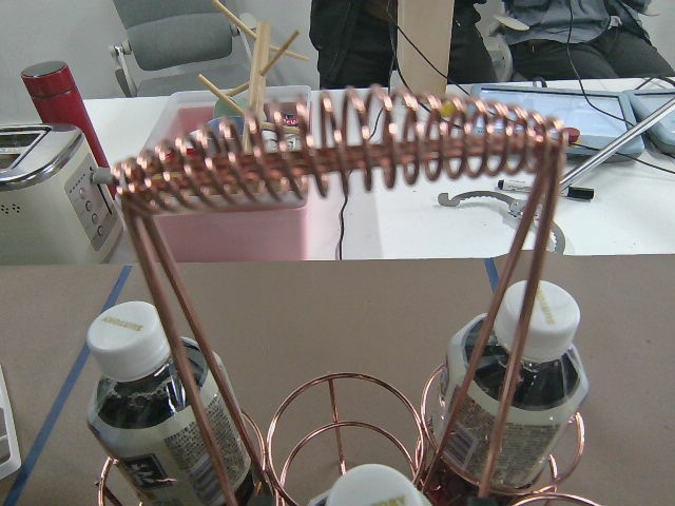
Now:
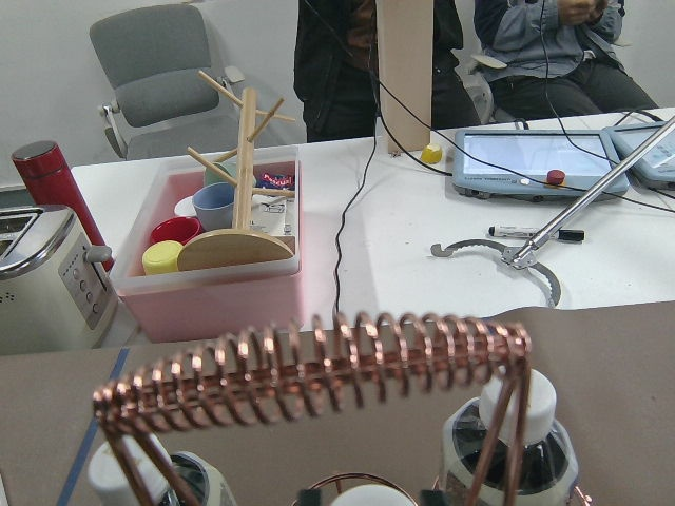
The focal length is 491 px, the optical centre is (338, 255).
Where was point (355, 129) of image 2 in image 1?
[370, 80]
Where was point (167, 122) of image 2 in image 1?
[178, 68]
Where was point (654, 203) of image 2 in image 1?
[668, 168]
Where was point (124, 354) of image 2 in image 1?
[128, 270]
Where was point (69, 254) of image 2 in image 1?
[75, 172]
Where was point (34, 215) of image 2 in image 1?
[42, 132]
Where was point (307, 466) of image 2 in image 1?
[302, 381]
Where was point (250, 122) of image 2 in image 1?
[263, 55]
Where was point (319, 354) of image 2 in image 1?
moved
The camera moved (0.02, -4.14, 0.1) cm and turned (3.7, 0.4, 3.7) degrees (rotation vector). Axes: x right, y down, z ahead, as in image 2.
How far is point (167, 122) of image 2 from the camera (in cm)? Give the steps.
Same point in image 1: (178, 68)
Lens distortion: small
Without the rotation = (178, 68) rotated by (-3.7, -0.4, -3.7) degrees = (167, 114)
Parallax in y = 114 - 122 = -8 px, too small to triangulate
Depth ≈ 216.2 cm
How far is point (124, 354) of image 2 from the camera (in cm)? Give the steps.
Same point in image 1: (128, 270)
Lens distortion: small
Without the rotation = (128, 270) rotated by (-3.7, -0.4, -3.7) degrees = (125, 316)
Parallax in y = 316 - 354 = -38 px
Pixels from centre = 316 - 255 = 61 px
Depth = (focal length · move down - pixels from centre · move ahead) / parallax = (491 · (-4.14) - 61 · 0.1) / (-38) = (-2032.74 - 6.1) / (-38) = -2038.84 / (-38) = 53.7 cm
